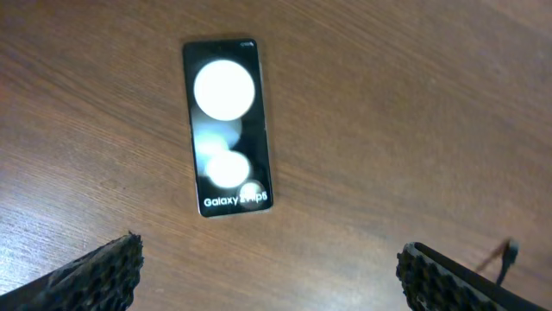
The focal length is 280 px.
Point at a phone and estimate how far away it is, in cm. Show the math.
Location: (222, 76)
Endpoints: (219, 40), (235, 213)
Apparent size = sqrt((235 - 219)**2 + (213 - 40)**2) = 174 px
True size ~ 16.6 cm
Depth = focal length * true size / apparent size = 280 * 16.6 / 174 = 26.7 cm
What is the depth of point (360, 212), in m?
0.29
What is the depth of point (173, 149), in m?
0.27
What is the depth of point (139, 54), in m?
0.27
